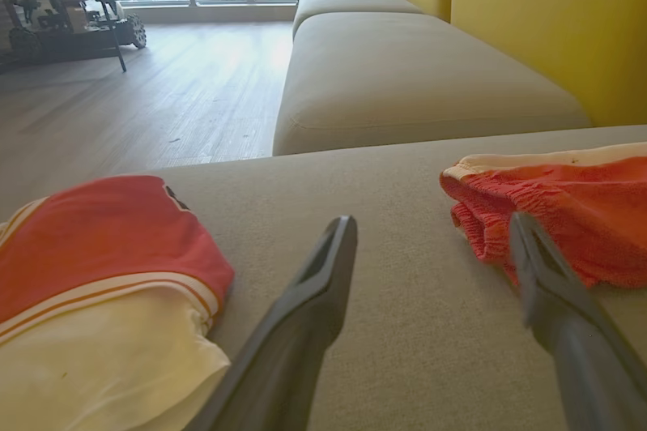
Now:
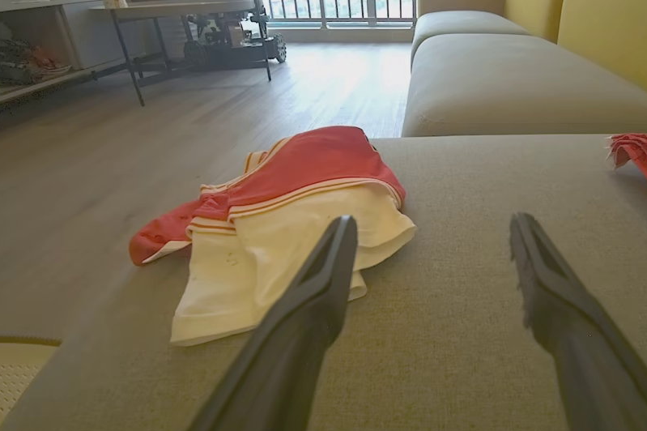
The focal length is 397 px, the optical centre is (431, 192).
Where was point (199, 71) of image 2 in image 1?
[32, 64]
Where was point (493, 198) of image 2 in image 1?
[367, 265]
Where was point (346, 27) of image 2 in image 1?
[220, 5]
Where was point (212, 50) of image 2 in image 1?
[48, 38]
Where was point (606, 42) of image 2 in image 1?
[499, 21]
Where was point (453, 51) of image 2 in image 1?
[335, 34]
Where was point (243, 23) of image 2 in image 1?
[86, 2]
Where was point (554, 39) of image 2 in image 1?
[447, 18]
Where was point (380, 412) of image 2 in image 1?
out of view
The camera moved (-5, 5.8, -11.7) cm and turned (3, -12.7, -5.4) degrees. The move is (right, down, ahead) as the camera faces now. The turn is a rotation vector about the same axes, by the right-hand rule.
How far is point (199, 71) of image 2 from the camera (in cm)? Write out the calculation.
In image 1: (32, 64)
Lens distortion: too large to triangulate
Depth ≈ 271.3 cm
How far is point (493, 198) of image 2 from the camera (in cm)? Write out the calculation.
In image 1: (367, 265)
Lens distortion: small
Corrected for the turn = (367, 265) rotated by (-3, 12.7, 5.4) degrees = (448, 283)
Disparity in y = 283 − 198 = 85 px
Pixels from centre = 283 − 192 = 91 px
Depth = (focal length × move down − pixels from centre × move ahead) ÷ disparity = (397 × 5.8 − 91 × (-11.7)) ÷ 85 = (2302.6 − (-1064.7)) ÷ 85 = 3367.3 ÷ 85 = 39.6 cm
